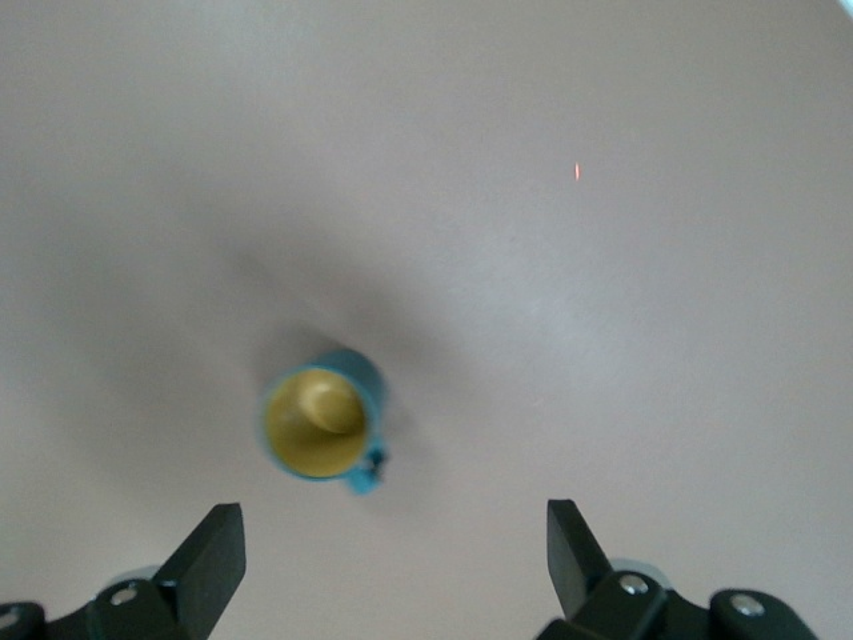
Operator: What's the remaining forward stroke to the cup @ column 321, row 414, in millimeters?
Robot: Roughly 271 millimeters ahead of the tips.
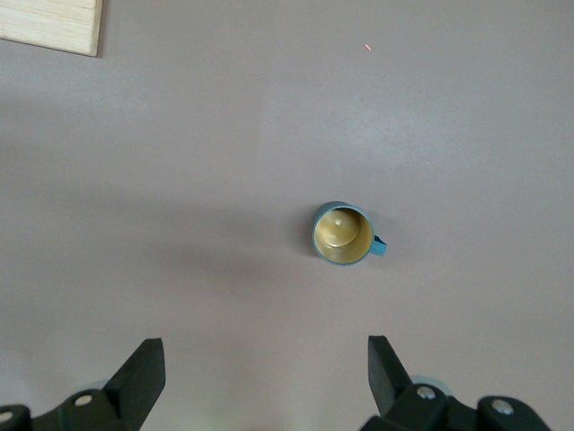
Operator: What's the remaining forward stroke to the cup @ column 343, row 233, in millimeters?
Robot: Roughly 386 millimeters ahead of the tips.
